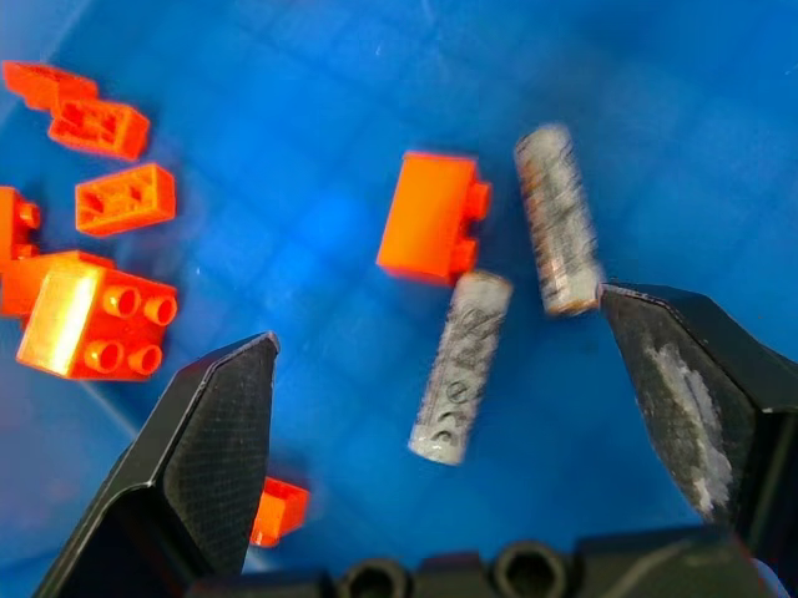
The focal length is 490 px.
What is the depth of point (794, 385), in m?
0.061
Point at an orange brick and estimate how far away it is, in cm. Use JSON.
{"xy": [429, 232], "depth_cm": 13.0}
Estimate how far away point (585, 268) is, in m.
0.121
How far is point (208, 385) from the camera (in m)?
0.076
